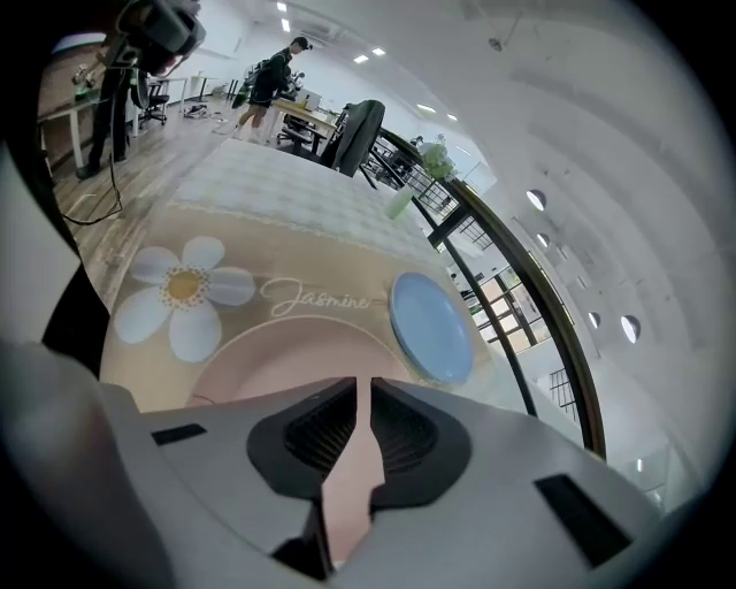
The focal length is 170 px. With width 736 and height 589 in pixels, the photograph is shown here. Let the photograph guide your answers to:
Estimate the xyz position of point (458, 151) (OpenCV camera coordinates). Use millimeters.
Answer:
(2574, -4007, 3734)

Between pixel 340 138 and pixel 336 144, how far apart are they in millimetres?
60

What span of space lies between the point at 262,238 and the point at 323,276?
0.121 meters

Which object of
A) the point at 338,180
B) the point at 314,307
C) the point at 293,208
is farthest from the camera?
the point at 338,180

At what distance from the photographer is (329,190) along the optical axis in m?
0.473

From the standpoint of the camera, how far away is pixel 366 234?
441 mm

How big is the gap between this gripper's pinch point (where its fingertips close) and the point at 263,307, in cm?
16.1

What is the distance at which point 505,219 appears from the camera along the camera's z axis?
4322mm

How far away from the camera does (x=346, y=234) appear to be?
0.393 meters

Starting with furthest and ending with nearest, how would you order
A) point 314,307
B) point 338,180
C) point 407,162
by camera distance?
point 407,162 > point 338,180 > point 314,307

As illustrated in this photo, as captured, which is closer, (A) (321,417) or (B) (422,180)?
(A) (321,417)

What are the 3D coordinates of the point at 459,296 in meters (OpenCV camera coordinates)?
(0.324, 0.009, 0.565)

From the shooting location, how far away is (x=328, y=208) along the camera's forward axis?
412 mm

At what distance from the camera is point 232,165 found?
1.006 feet

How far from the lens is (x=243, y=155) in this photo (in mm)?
347

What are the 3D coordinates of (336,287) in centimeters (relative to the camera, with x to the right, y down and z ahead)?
(-5.1, -1.1, 28.9)

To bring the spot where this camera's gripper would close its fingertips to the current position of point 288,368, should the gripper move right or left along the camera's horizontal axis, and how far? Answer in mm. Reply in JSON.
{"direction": "left", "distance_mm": 76}

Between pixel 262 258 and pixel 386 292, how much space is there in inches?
9.32

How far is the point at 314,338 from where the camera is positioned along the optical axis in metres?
0.187

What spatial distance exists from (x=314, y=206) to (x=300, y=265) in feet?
0.658

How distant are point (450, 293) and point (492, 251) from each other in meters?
6.192

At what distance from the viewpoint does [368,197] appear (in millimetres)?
607

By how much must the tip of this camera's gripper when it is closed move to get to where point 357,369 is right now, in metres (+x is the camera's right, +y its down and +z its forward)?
(-0.005, 0.041, 0.097)

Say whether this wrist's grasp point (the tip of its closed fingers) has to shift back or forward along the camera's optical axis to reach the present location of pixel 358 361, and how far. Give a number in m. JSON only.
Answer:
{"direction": "forward", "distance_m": 0.101}

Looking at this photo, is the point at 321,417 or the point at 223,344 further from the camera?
the point at 223,344

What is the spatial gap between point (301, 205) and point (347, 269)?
19.7 centimetres
